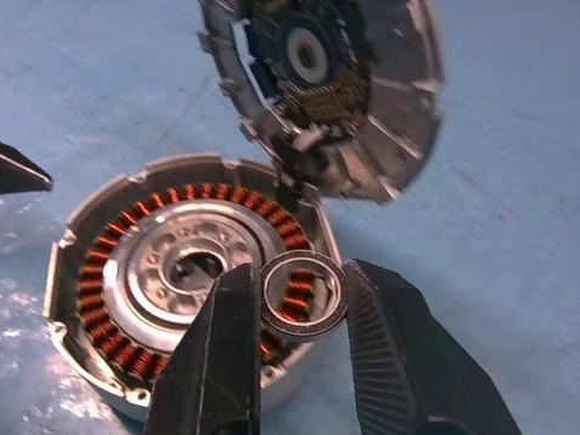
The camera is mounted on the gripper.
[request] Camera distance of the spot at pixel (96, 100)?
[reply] 26 centimeters
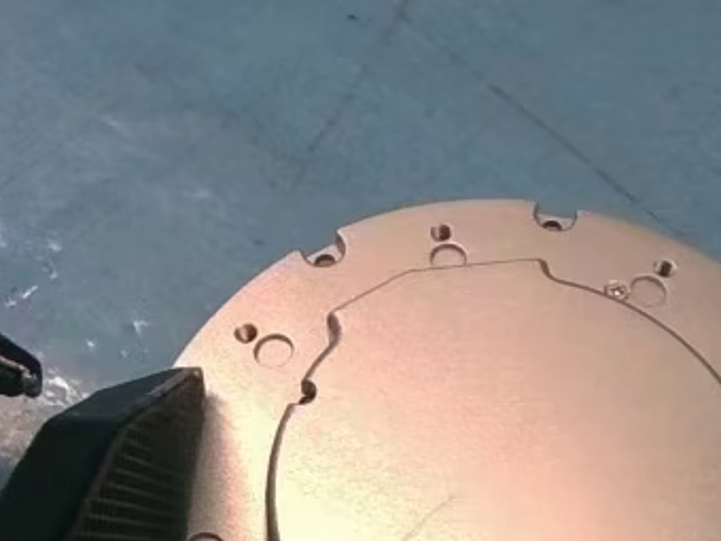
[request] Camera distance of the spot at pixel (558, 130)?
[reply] 19 centimeters
